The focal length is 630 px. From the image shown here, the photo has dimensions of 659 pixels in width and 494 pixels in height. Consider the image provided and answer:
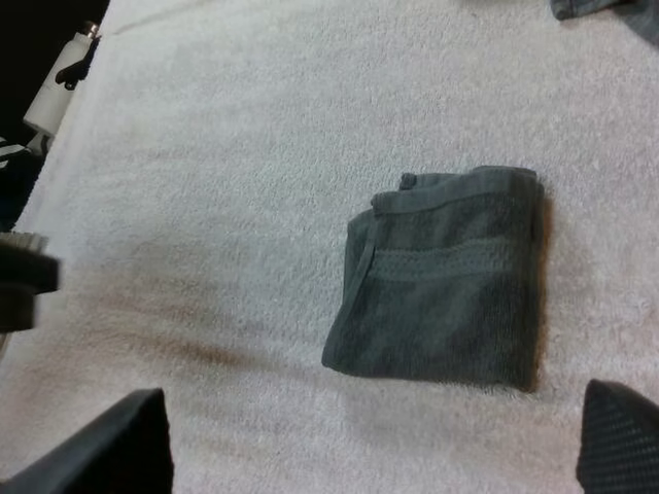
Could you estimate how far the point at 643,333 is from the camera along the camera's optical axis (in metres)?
0.375

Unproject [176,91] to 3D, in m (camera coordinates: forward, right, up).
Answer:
(0.715, -0.182, 0.188)

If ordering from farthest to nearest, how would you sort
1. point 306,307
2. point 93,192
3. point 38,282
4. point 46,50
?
1. point 46,50
2. point 93,192
3. point 306,307
4. point 38,282

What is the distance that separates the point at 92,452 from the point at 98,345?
569 millimetres

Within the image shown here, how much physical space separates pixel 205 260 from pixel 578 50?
1.156 ft

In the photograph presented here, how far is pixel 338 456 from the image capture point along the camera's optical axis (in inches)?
17.48

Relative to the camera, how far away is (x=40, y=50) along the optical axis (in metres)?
1.250

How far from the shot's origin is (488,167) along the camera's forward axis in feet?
1.463

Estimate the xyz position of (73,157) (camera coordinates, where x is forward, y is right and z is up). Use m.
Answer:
(0.767, -0.320, 0.120)

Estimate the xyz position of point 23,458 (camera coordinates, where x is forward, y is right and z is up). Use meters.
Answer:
(0.604, -0.300, -0.193)

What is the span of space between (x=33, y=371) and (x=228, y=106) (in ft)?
1.103

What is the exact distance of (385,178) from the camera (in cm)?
51.2

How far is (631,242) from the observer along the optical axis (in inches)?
15.61

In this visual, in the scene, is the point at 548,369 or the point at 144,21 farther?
the point at 144,21

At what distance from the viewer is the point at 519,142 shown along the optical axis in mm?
459

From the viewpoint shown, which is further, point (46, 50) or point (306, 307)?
point (46, 50)

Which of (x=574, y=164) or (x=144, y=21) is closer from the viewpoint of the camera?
(x=574, y=164)

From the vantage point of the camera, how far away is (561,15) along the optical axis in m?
0.472

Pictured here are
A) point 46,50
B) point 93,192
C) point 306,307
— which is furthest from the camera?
point 46,50

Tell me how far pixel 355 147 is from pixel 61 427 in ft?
1.244

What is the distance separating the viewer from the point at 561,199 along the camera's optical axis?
16.87 inches

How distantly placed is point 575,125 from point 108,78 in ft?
1.949

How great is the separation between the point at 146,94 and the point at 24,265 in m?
0.434
